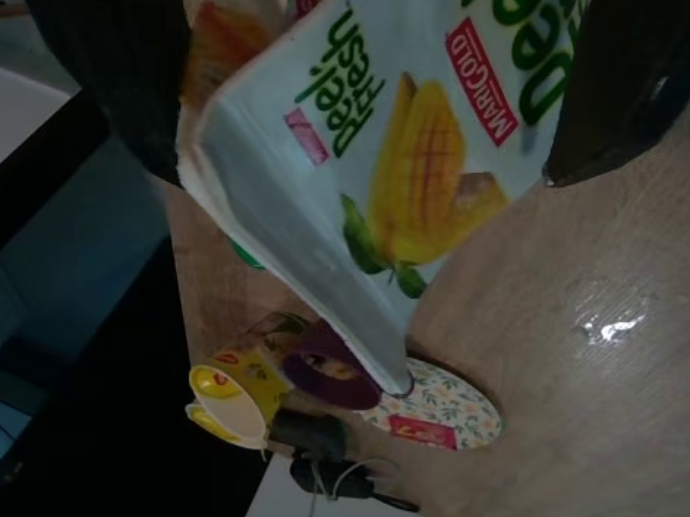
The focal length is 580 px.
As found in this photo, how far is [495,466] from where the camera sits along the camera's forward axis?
64.8 centimetres

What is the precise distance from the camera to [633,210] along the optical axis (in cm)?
31.7

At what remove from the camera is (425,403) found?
1.832 feet

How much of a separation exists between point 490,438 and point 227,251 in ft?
1.013

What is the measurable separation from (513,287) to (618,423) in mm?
184

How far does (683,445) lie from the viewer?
480mm

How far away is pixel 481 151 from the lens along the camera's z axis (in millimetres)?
131

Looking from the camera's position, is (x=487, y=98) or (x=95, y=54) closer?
(x=95, y=54)

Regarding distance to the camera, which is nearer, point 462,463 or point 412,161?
point 412,161

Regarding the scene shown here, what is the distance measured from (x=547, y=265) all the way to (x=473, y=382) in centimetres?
18.3

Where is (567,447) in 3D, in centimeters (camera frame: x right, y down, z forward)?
(21.1, 17.9, 55.5)

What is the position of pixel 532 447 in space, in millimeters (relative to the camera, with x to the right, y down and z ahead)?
(185, 186, 578)

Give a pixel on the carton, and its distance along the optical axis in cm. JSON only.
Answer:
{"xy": [418, 109], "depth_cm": 11.7}

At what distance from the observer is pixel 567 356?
444 mm

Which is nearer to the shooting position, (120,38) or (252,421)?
(120,38)

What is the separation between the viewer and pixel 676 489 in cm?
53.9

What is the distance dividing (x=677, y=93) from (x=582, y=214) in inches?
10.89

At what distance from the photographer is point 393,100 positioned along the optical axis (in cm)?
11.2
